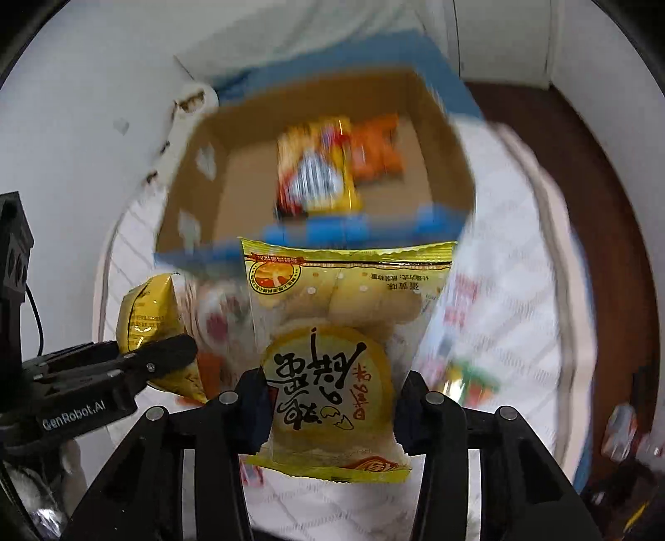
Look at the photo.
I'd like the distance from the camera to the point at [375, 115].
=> roughly 319 millimetres
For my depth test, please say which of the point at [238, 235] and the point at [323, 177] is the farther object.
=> the point at [238, 235]
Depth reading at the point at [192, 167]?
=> roughly 319 millimetres
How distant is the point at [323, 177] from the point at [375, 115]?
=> roughly 137 millimetres
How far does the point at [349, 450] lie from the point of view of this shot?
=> roughly 99 millimetres
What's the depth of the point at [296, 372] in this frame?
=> roughly 96 millimetres
